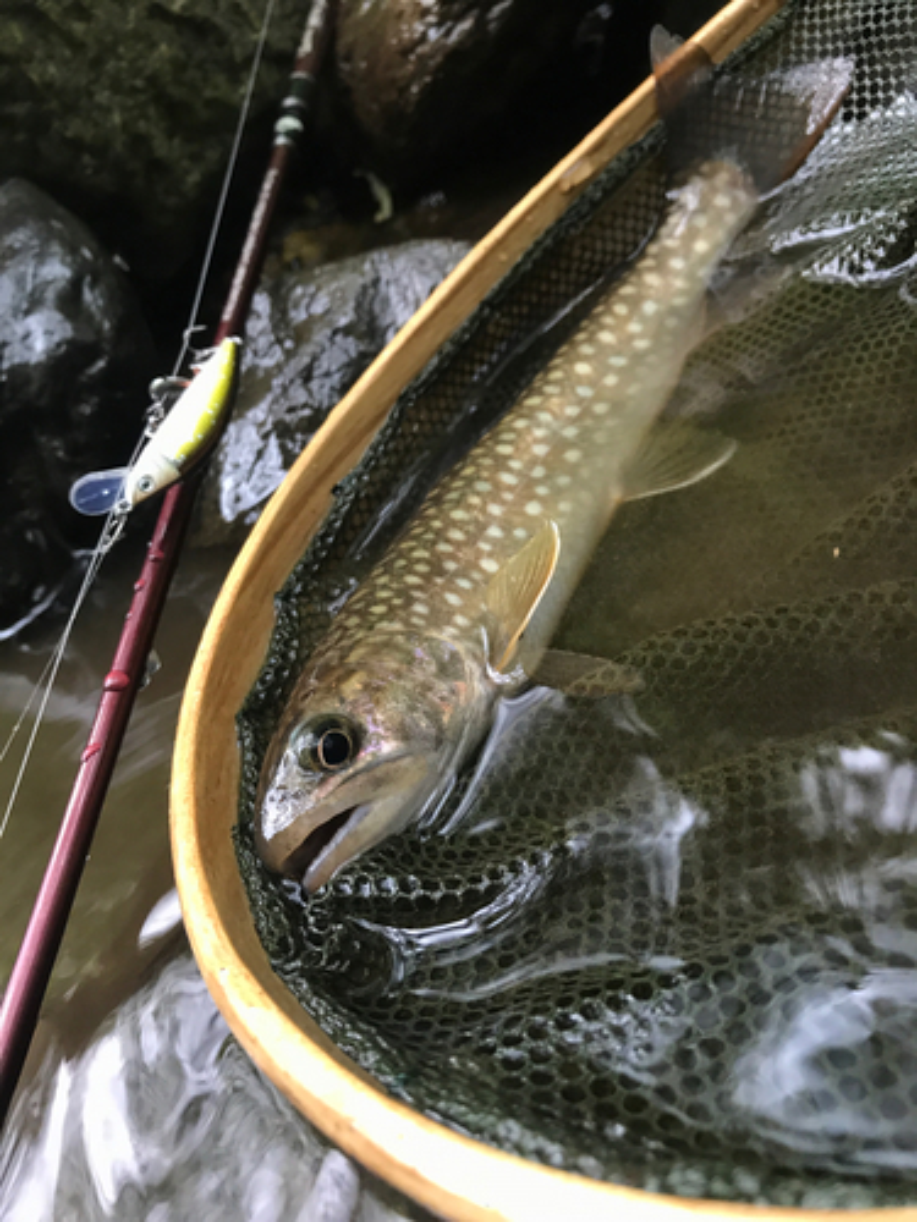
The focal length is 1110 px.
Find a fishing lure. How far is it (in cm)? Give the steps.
Location: (167, 436)
Edge pixels: (96, 514), (240, 340)
Size in pixels = √((240 - 96)² + (514 - 340)²) = 226 px
True size ≈ 5.4 cm
Distance from the camera = focal length × true size / size in pixels = 1110 × 5.4 / 226 = 26.5 cm
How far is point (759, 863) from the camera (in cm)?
20.7
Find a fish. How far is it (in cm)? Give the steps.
Location: (526, 497)
Edge pixels: (292, 871), (813, 64)
Size in pixels = √((813 - 292)² + (871 - 64)²) = 961 px
True size ≈ 24.5 cm
Distance from the camera = focal length × true size / size in pixels = 1110 × 24.5 / 961 = 28.3 cm
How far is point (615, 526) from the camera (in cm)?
28.9
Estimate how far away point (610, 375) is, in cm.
30.4
